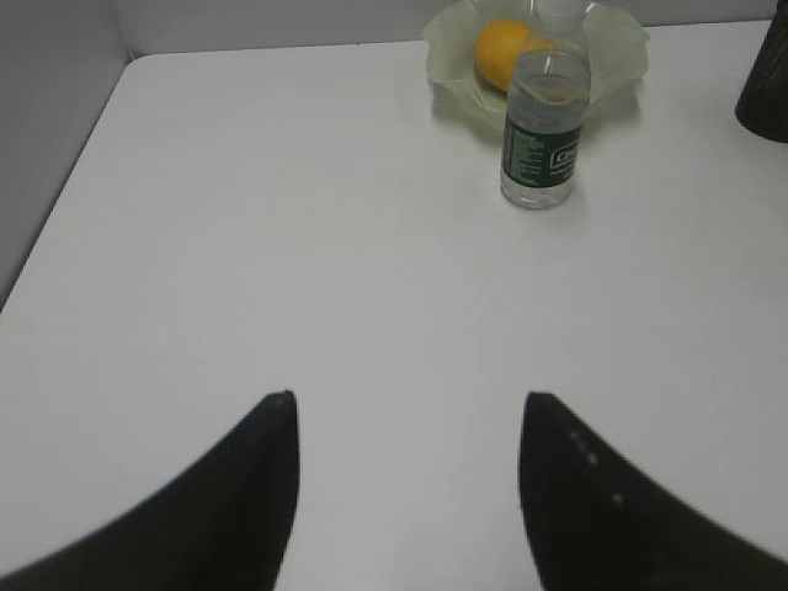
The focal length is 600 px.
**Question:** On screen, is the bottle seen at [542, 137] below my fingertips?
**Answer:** No.

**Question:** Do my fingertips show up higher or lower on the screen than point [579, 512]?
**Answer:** Higher.

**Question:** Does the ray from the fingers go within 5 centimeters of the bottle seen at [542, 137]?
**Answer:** No.

